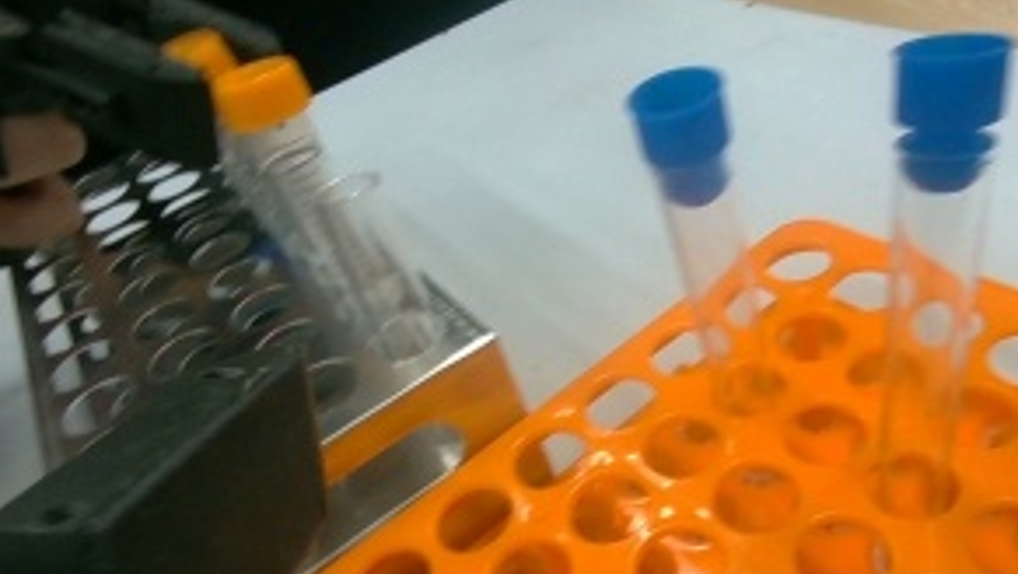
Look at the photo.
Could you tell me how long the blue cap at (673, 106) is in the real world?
Approx. 23 mm

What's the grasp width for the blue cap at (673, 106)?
Approx. 14 mm

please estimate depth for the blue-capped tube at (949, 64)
Approx. 105 mm

